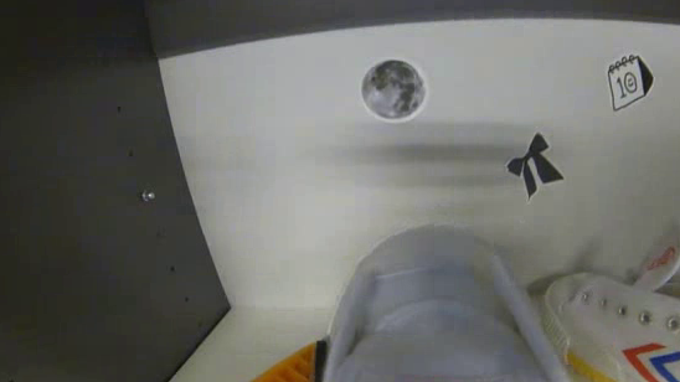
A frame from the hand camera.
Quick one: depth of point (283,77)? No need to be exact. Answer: Around 0.23m.
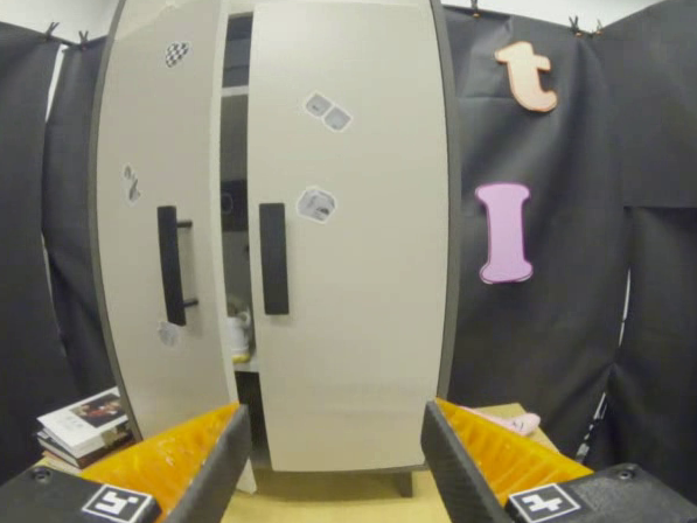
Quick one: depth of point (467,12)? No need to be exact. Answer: Around 0.94m.
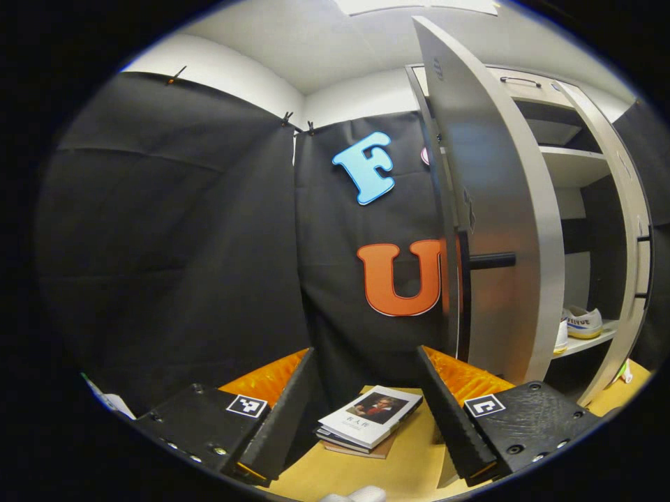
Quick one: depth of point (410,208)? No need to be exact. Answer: Around 0.83m.
